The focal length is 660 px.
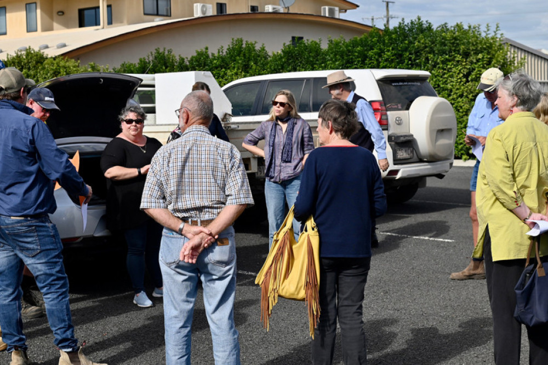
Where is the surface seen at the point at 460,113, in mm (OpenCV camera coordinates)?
(4694, -1756, 16609)

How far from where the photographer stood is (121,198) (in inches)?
235

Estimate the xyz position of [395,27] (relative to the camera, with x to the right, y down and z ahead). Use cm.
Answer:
(320, -407, 1728)

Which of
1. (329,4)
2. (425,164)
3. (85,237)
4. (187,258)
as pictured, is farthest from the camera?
(329,4)

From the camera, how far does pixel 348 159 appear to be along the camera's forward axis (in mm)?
3893

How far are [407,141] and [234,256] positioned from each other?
6451 mm

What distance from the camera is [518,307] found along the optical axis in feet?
12.3

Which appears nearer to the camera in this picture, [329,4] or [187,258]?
[187,258]

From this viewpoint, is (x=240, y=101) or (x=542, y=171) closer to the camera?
(x=542, y=171)

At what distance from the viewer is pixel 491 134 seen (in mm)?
3916

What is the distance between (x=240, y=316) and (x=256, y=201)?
3.81m

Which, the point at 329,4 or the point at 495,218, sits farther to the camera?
the point at 329,4

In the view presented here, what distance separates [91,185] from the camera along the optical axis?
6.93 m

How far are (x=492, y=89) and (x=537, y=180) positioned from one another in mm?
2647

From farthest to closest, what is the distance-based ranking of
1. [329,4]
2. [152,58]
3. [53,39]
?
1. [329,4]
2. [53,39]
3. [152,58]

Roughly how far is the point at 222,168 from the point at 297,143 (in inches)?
122

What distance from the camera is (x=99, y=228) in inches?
240

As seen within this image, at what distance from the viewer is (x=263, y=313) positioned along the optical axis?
13.3ft

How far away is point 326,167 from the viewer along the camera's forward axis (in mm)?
3871

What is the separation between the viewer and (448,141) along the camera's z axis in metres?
10.1

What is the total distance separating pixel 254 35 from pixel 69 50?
8300 mm

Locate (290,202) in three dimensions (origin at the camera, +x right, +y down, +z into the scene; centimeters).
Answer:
(16, 21, 667)

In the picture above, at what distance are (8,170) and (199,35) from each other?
2366 cm
